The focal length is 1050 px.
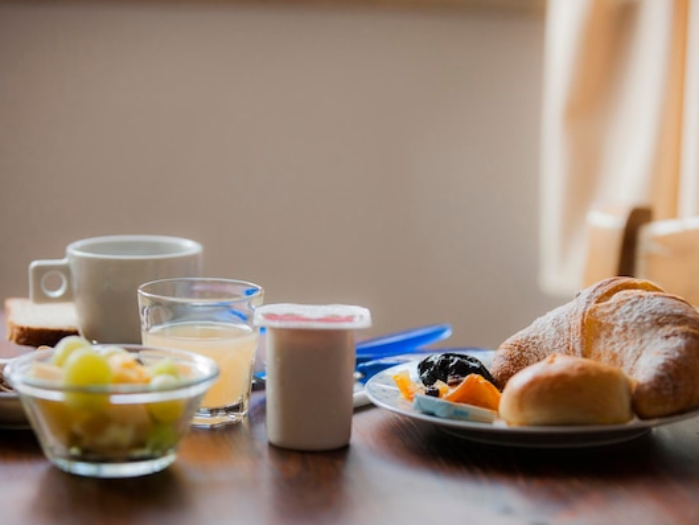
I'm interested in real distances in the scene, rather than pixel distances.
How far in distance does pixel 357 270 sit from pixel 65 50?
820 millimetres

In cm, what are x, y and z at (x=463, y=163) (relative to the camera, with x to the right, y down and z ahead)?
(26, -23, 242)

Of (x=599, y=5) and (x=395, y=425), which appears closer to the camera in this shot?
(x=395, y=425)

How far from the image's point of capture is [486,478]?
80 centimetres

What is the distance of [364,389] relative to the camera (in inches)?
39.8

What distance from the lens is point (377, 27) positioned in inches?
92.6

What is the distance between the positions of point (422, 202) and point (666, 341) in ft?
5.11

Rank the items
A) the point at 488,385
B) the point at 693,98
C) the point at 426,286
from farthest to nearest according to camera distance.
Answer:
the point at 426,286, the point at 693,98, the point at 488,385

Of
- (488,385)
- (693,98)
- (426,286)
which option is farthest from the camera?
(426,286)

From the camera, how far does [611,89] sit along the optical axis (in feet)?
7.50

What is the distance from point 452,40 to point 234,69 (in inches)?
19.5

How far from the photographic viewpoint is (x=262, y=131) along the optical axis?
236cm

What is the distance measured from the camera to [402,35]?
2.36 meters

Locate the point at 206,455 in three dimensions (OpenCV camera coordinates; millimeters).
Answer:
(-115, 156, 841)

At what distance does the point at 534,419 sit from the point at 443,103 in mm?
1631

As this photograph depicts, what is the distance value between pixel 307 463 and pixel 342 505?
10 centimetres

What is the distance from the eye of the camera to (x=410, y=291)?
97.0 inches

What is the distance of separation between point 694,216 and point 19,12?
4.87 feet

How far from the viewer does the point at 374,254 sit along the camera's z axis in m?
2.44

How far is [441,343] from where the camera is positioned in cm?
234

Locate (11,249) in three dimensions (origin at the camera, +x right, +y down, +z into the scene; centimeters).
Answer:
(-77, -3, 235)

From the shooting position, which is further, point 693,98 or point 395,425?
point 693,98

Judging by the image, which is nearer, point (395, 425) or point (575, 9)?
point (395, 425)
